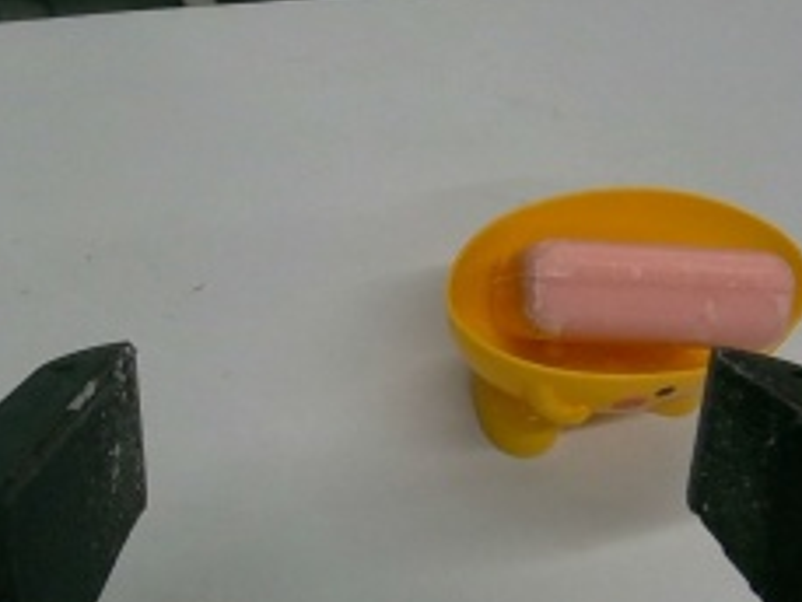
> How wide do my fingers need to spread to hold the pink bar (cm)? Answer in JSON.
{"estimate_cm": 2.6}
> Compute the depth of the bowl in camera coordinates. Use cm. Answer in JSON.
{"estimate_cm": 21.1}
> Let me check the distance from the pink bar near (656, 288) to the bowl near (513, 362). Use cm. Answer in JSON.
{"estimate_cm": 4.4}
